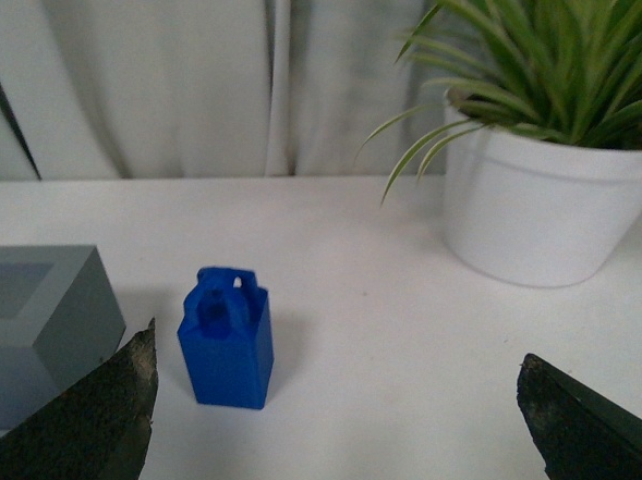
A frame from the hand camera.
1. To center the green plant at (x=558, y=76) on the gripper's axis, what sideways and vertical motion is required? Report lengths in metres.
right by 0.182 m, up by 0.033 m
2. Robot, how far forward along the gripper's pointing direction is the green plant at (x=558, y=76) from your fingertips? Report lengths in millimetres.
262 mm
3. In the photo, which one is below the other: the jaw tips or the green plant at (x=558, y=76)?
the jaw tips
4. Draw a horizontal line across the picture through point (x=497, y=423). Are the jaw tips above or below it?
above
